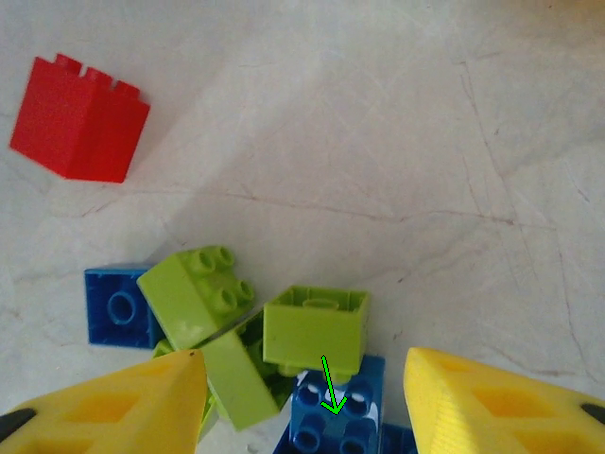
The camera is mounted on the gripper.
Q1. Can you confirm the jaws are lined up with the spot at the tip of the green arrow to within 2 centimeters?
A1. no

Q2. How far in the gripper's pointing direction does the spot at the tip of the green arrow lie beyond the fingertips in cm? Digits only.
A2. 1.9

